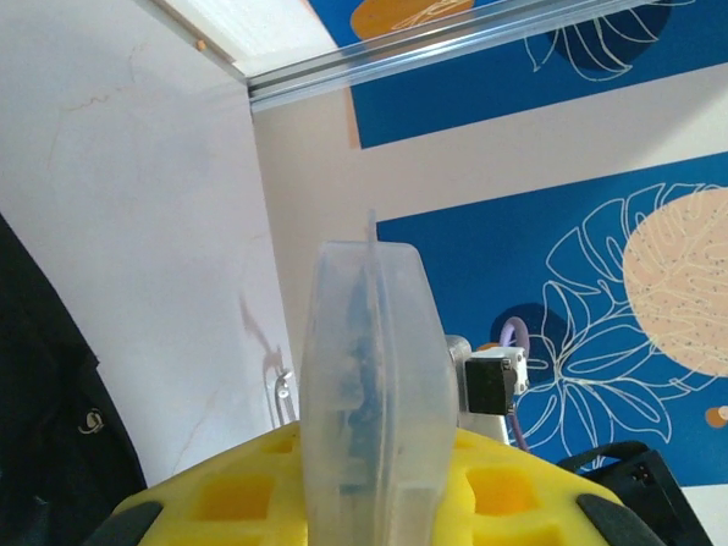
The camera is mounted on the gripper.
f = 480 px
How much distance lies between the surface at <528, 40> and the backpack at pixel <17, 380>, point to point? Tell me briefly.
Roughly 0.698 metres in a straight line.
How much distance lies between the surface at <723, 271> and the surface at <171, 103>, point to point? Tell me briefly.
Roughly 0.685 metres in a straight line.
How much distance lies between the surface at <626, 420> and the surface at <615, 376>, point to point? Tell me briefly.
Roughly 0.059 metres in a straight line.
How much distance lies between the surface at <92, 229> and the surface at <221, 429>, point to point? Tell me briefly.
Roughly 0.222 metres in a straight line.
